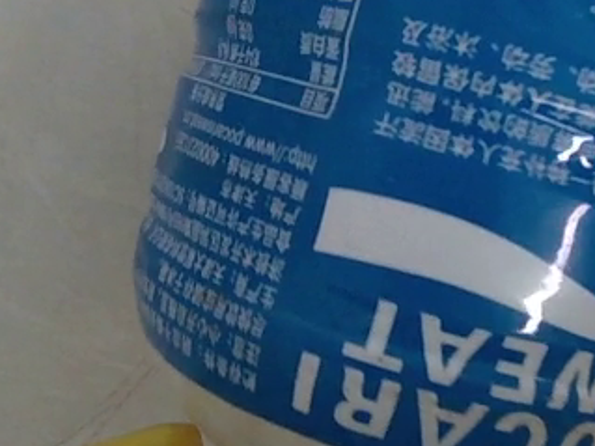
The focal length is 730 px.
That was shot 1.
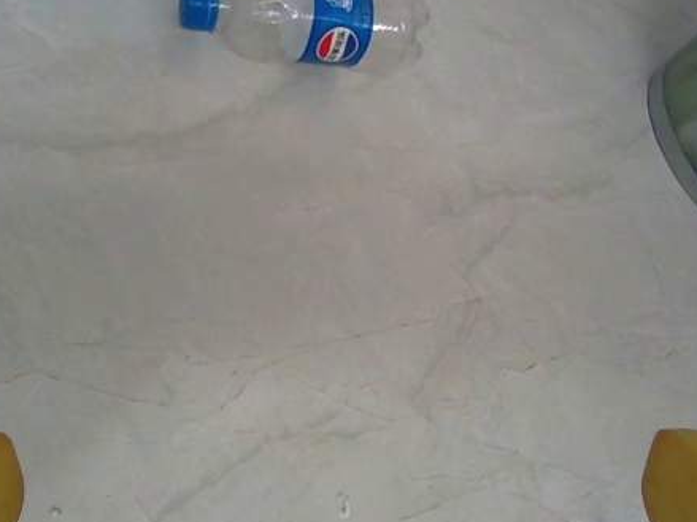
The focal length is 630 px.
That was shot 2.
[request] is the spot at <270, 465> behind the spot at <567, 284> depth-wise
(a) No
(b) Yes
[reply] (a) No
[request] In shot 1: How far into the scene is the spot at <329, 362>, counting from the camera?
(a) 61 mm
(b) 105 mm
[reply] (a) 61 mm
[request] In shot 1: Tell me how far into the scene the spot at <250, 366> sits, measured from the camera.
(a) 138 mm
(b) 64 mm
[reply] (b) 64 mm
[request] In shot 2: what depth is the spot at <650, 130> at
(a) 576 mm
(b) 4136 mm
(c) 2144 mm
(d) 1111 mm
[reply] (a) 576 mm
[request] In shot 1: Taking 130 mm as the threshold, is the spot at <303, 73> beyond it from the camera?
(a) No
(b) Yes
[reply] (a) No
